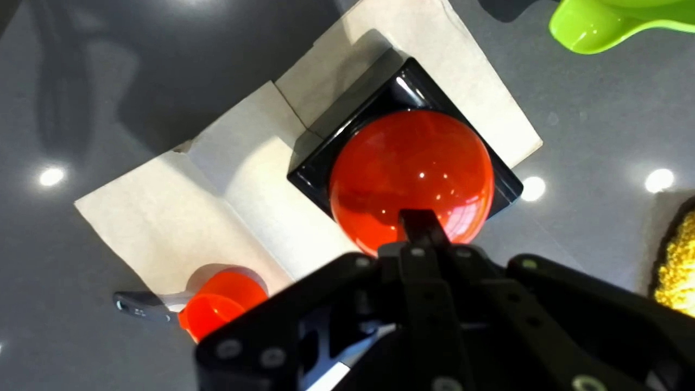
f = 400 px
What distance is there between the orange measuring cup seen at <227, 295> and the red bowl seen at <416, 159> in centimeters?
20 cm
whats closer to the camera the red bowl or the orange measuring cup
the red bowl
